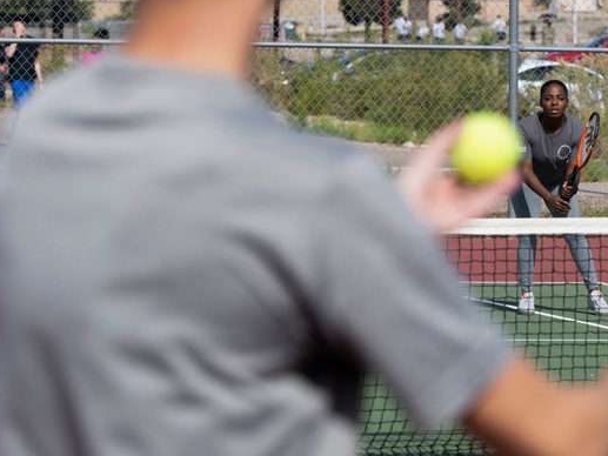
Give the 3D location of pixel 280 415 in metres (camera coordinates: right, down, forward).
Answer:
(-0.02, 0.16, 1.40)

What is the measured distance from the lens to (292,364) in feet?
4.62

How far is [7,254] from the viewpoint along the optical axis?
1460 millimetres

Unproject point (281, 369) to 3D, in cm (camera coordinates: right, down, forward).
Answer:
(-2, 12, 140)

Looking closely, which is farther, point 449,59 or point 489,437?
point 449,59

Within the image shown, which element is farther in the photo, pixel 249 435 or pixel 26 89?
pixel 26 89

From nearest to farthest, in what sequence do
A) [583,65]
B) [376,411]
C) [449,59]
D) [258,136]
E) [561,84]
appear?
[258,136], [376,411], [561,84], [449,59], [583,65]

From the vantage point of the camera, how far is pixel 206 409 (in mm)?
1381

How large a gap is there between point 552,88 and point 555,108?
0.52 ft

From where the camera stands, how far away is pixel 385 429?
26.5 ft

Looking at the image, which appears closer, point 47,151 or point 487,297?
point 47,151

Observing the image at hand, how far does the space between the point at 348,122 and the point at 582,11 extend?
62.9 feet

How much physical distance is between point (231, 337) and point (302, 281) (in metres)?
0.08

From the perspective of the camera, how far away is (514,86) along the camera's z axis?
12.8m

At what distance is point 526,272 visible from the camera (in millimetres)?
11025

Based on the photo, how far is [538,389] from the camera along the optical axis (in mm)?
1436

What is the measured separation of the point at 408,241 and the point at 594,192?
1423 cm

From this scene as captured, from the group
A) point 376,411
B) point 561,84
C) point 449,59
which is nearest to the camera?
point 376,411

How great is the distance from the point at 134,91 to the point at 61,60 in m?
14.4

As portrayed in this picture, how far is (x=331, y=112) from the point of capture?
14.2 meters

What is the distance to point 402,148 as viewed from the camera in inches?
571

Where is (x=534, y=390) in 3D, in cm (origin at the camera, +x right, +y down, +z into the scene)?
(20, 14, 143)

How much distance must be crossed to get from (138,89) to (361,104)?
12.9m
